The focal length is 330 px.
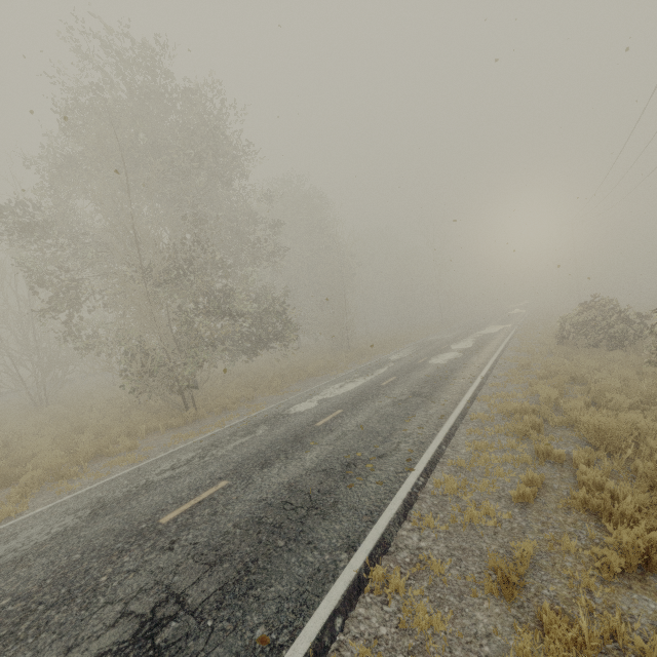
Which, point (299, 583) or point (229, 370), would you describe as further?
point (229, 370)

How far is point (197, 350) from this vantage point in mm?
14594

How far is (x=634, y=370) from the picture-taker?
455 inches

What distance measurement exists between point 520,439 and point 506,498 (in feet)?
8.62

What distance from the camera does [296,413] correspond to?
38.8 feet

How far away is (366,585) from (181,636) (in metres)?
2.26

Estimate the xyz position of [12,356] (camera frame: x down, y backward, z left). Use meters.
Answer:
(1.72, -19.97, 19.19)

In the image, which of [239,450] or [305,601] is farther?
[239,450]

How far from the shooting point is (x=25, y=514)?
746cm

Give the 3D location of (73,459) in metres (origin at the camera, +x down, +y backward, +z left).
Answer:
(3.96, -9.94, 7.72)

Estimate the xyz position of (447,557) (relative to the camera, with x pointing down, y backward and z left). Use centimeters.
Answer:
(325, -466, -168)

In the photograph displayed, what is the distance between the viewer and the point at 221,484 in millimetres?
7133

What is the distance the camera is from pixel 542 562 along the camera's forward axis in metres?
4.38

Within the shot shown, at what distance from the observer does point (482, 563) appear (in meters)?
4.49

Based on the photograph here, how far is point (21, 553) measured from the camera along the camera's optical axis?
18.5ft

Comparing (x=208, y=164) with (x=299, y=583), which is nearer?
(x=299, y=583)

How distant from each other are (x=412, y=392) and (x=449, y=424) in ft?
11.1

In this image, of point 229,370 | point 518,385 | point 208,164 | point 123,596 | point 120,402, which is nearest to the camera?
point 123,596

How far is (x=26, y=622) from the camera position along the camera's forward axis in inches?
163

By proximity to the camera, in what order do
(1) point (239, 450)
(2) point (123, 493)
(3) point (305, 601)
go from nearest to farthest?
(3) point (305, 601) → (2) point (123, 493) → (1) point (239, 450)

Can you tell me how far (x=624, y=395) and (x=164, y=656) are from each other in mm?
11268

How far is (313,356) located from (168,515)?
2212 cm

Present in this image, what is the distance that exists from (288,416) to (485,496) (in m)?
7.02
